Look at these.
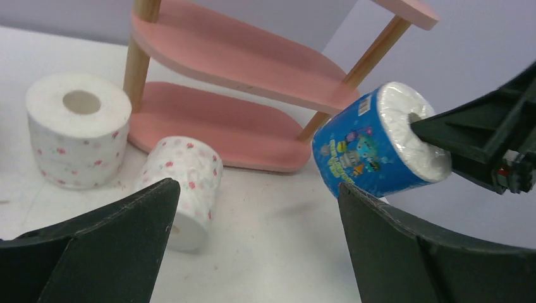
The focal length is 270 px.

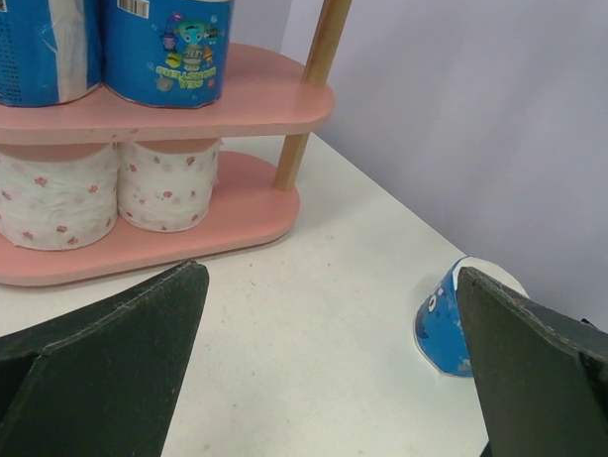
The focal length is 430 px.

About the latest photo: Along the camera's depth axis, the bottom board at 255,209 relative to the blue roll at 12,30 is farther.
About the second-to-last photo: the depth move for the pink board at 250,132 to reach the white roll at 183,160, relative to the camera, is closer
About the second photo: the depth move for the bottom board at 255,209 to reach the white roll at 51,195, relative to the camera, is closer
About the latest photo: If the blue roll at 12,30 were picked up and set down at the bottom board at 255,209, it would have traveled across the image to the right.
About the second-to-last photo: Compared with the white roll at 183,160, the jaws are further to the right in the image.
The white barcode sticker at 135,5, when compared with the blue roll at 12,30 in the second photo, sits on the right.
